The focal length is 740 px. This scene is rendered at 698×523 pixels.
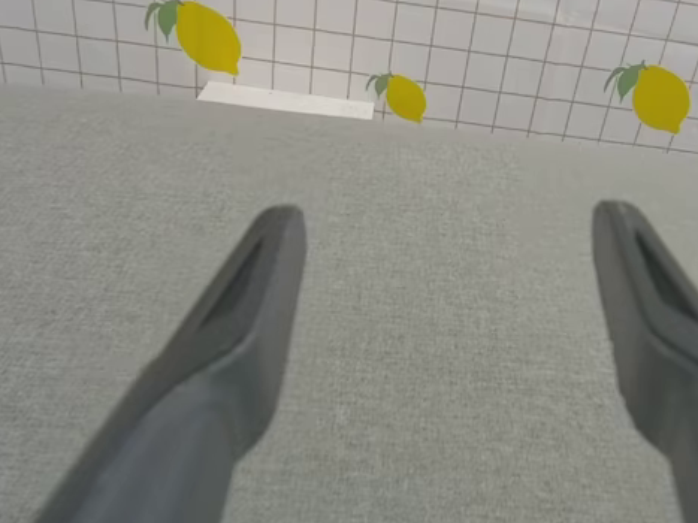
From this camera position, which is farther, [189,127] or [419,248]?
[189,127]

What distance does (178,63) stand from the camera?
92.7 centimetres

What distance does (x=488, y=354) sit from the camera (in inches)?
10.34

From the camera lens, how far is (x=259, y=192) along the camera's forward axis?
342 mm

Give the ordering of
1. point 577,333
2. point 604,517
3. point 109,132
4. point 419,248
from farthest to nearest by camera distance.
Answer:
point 109,132 > point 419,248 > point 577,333 > point 604,517

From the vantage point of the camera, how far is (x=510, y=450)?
232 mm

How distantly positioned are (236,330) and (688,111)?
3.127 feet

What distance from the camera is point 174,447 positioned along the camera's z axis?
2.99 inches

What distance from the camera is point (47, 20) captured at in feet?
2.98

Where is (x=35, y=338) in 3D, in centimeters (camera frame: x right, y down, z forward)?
(-10.6, 2.5, 26.2)

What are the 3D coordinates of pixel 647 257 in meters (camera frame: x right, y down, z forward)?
(0.039, 0.000, 0.091)

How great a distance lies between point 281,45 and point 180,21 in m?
0.13

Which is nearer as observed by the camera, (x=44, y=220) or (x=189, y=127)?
(x=44, y=220)

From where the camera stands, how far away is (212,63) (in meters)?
0.92

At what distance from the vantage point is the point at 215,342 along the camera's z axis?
84 millimetres

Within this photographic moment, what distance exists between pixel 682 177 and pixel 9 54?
33.83 inches

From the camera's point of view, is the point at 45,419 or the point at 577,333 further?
the point at 577,333

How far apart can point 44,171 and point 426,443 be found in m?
0.23

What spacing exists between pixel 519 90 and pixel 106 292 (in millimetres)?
733

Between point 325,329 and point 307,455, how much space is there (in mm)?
54

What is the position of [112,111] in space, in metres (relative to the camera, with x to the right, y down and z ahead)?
(-0.129, -0.084, 0.408)

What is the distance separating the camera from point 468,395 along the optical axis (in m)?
0.25

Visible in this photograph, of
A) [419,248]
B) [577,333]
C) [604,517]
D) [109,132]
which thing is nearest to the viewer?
[604,517]
